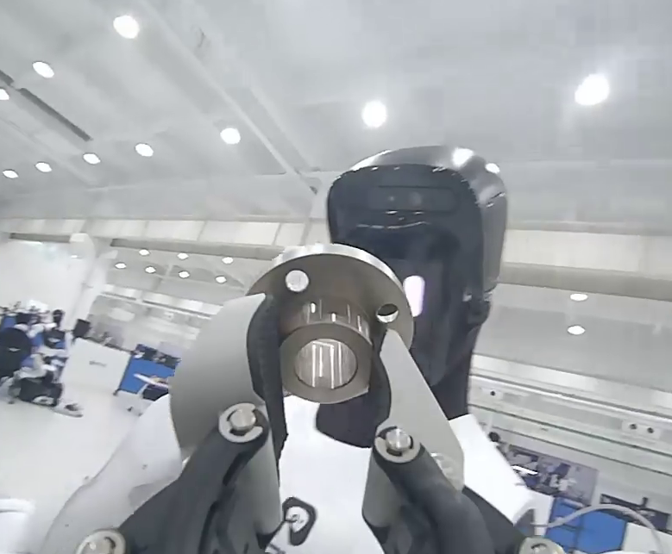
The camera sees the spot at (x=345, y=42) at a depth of 436 cm.
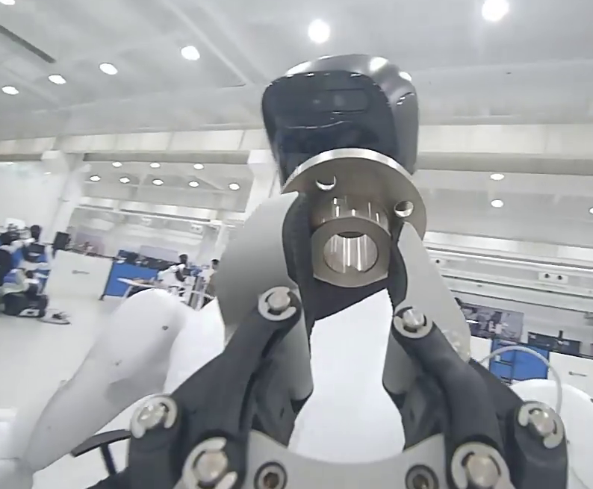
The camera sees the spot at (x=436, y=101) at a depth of 518 cm.
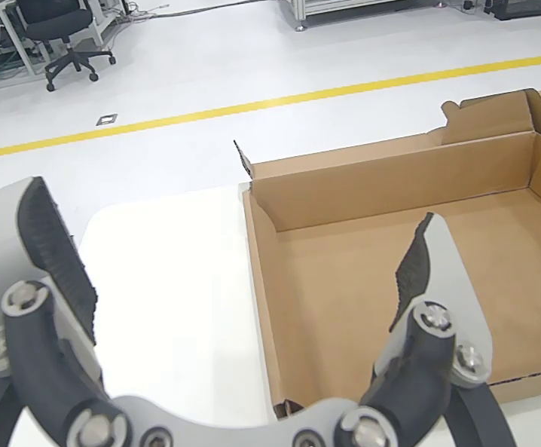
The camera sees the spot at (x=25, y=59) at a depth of 278 cm.
